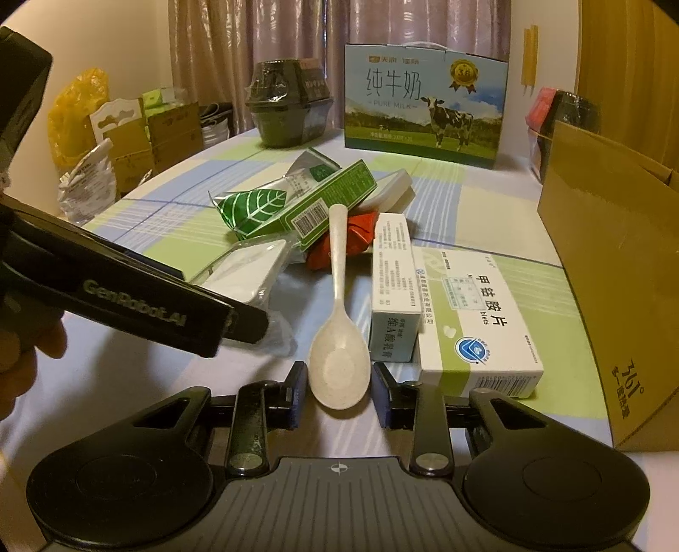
### Which would be less likely to stick out past the edges of a small coaster if placed on it, the blue milk carton case at [425, 102] or the cardboard box at [397, 307]?
the cardboard box

### Compared with the blue milk carton case at [425, 102], is the cardboard box at [397, 307] the object that calls for a narrower grip from the robot hand?
yes

